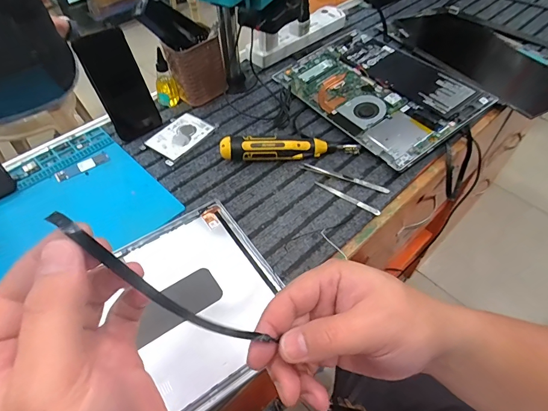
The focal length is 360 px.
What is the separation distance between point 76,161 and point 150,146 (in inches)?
4.45

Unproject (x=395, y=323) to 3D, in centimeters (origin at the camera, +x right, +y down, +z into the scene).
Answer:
(7.7, 7.5, 22.8)

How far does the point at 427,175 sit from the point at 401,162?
2.15 inches

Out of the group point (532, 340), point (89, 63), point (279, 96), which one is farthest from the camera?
point (279, 96)

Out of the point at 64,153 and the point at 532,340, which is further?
the point at 64,153

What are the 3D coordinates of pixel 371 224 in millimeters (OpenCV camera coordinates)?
(133, 26, 490)

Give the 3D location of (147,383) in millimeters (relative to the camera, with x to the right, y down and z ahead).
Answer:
(-74, 104, 210)

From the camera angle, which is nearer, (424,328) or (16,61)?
(424,328)

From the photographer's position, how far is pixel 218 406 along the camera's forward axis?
0.356 metres

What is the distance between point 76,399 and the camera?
14.1 centimetres

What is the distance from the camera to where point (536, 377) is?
27.9cm

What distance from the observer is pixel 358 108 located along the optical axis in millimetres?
599

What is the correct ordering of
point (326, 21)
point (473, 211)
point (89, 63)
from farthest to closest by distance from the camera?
point (473, 211) > point (326, 21) > point (89, 63)

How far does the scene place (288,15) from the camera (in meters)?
0.574

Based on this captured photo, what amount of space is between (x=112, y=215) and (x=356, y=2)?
30.61 inches

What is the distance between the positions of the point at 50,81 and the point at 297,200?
1.018m

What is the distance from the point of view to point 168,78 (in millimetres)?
627

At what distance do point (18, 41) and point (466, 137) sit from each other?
3.673 ft

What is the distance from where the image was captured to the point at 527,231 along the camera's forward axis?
1.467m

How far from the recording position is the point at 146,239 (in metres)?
0.468

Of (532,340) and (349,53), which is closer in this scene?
(532,340)

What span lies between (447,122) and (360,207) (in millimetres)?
203

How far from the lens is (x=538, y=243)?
1468 millimetres
